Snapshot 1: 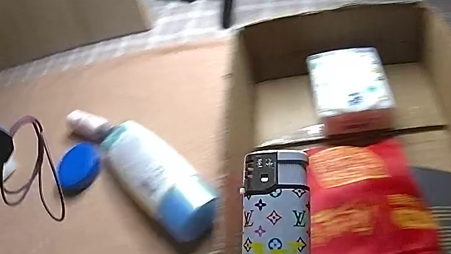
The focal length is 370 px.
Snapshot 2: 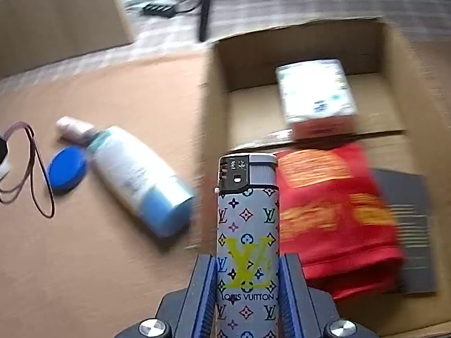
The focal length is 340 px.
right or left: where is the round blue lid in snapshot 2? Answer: left
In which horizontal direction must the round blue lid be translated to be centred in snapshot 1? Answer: right
